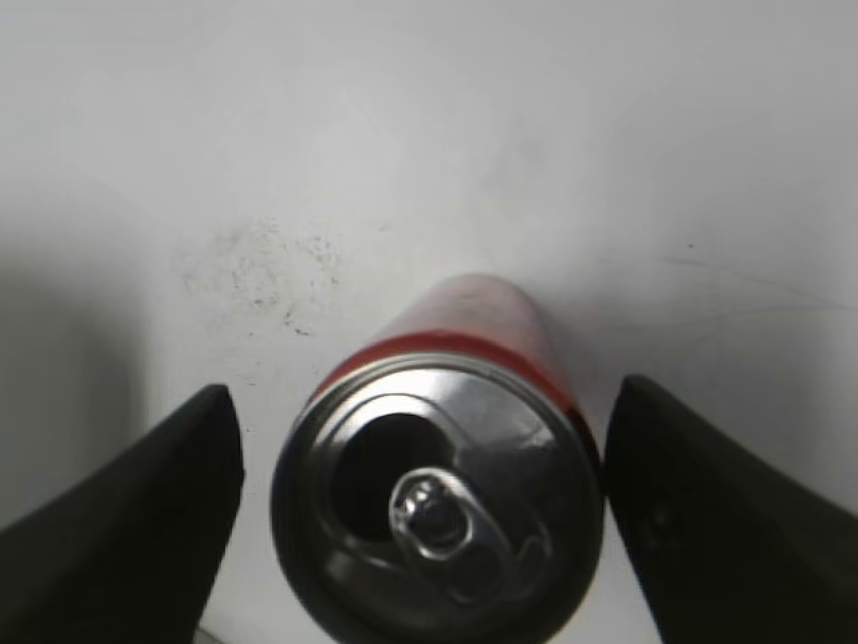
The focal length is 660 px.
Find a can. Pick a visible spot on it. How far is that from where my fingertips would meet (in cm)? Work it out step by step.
Where the fingertips would meet: pixel (425, 435), depth ≈ 12.1 cm
Can: pixel (439, 506), depth ≈ 11.1 cm
Ahead = object depth − fingertip depth = 11.1 − 12.1 = -1.0 cm
Right of the fingertips ≈ 0.2 cm
Down from the fingertips ≈ 1.0 cm
Straight-line distance = √(ahead² + right² + down²) = √((-1.0)² + 0.2² + 1.0²) = 1.4 cm
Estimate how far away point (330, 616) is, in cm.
11.6
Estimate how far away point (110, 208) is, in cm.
26.6
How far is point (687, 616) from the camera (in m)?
0.092
